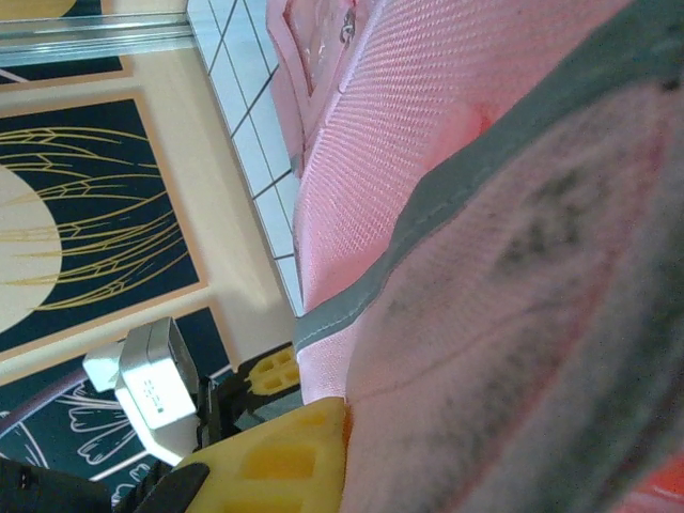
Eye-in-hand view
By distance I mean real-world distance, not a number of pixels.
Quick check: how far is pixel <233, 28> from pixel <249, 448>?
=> About 0.555 m.
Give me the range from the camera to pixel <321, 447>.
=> About 0.068 m.
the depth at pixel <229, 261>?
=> About 0.713 m.
